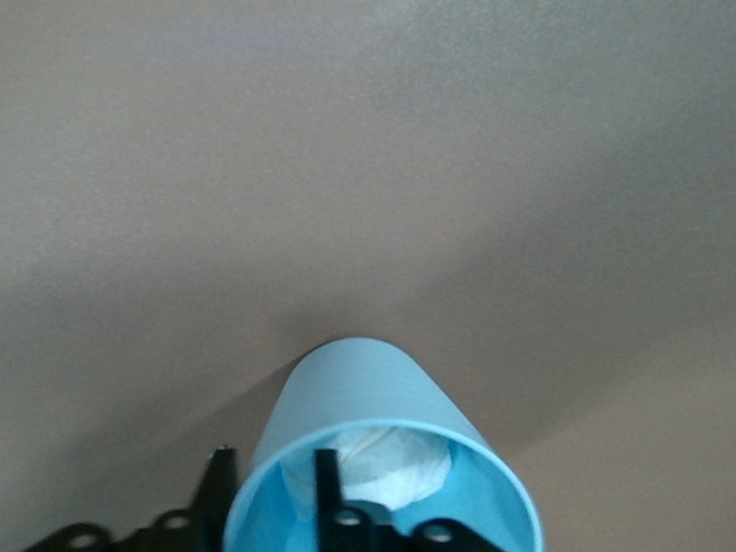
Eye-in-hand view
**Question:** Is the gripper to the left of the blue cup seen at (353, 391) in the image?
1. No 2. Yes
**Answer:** 2

